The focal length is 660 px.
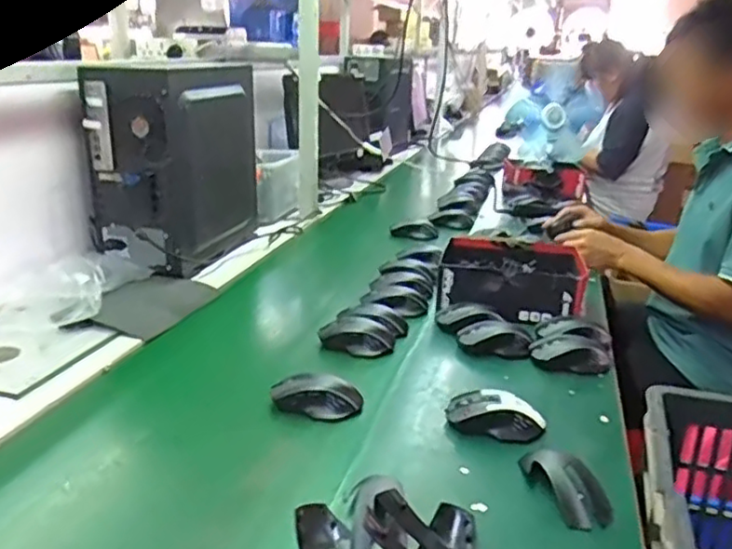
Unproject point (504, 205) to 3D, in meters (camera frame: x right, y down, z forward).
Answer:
(0.383, -0.192, 1.821)

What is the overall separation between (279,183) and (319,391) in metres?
1.031

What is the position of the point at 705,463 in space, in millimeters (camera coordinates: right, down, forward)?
(400, 223, 778)

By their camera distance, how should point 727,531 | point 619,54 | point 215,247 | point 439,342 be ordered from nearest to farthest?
point 727,531 < point 439,342 < point 215,247 < point 619,54

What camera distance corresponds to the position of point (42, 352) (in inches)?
37.87

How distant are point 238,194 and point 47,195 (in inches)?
15.75

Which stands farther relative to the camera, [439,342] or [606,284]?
[606,284]

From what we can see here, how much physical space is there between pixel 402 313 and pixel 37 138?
0.703m

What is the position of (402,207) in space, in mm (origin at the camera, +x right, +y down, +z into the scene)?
(131, -237, 2335)

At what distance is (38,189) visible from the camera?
3.790 feet

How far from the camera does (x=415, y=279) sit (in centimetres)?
124.2

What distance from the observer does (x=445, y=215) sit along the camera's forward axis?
1.739 meters

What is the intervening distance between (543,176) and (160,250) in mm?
1342

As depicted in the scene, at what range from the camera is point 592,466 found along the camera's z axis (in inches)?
27.97

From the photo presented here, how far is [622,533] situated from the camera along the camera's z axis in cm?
64.0

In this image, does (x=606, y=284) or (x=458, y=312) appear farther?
(x=606, y=284)

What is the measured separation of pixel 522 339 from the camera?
39.01 inches

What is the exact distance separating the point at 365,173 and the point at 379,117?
23.9 cm

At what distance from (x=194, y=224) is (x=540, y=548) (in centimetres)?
89.2

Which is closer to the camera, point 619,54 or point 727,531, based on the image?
point 727,531

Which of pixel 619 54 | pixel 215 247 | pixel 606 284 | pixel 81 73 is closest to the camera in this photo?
pixel 81 73

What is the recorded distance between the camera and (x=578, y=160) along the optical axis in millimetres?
2668

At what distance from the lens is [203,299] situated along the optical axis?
47.16 inches
